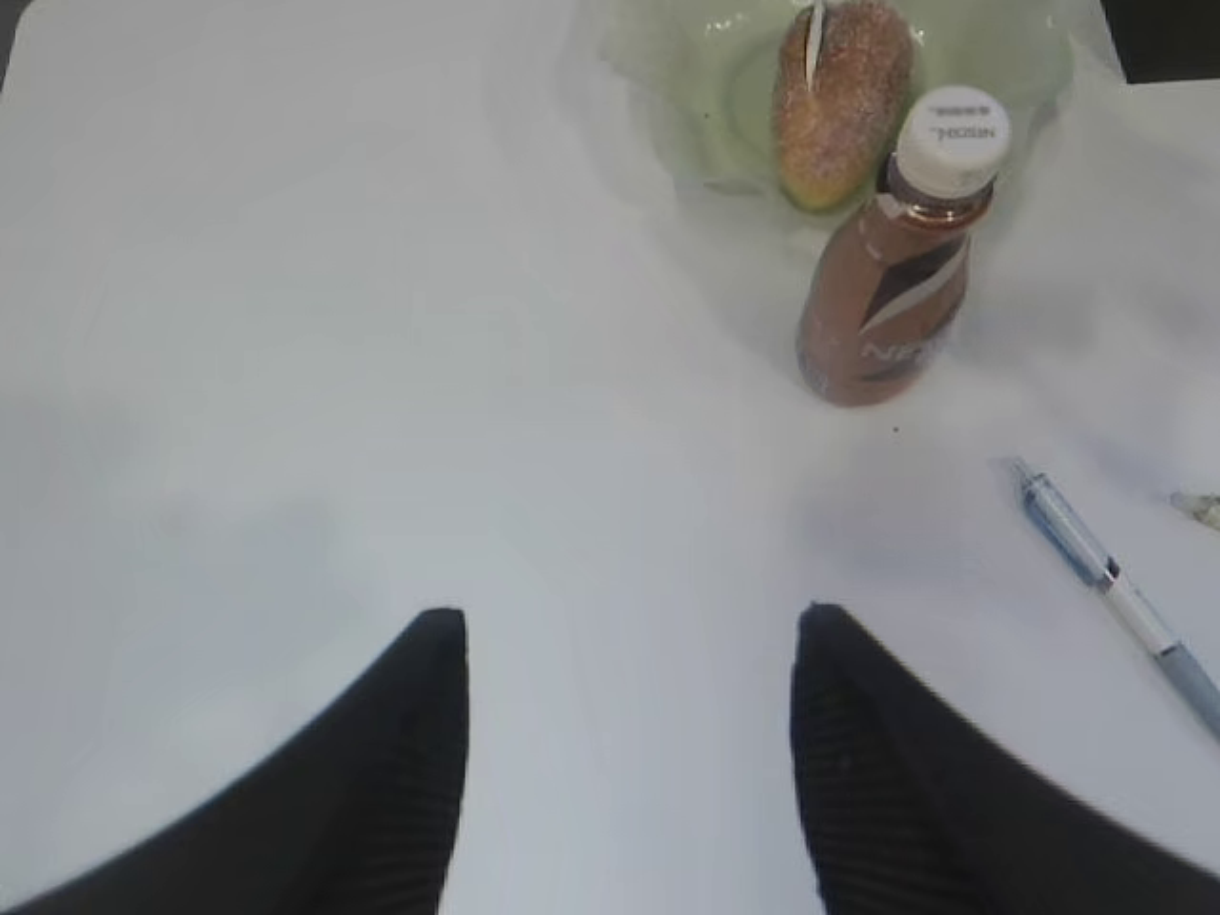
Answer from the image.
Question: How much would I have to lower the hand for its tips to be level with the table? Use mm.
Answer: About 273 millimetres

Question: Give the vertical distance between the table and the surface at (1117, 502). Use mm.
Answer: About 0 millimetres

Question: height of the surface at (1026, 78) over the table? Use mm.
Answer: About 42 millimetres

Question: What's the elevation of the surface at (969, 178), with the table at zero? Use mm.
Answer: About 155 millimetres

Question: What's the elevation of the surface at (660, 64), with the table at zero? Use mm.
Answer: About 30 millimetres

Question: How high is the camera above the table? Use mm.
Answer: About 396 millimetres

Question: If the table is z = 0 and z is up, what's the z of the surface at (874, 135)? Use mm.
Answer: About 48 millimetres

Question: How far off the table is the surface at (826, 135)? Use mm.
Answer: About 48 millimetres

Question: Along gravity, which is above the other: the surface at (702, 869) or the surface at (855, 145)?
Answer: The surface at (855, 145)

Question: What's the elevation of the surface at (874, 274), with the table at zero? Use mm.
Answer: About 102 millimetres

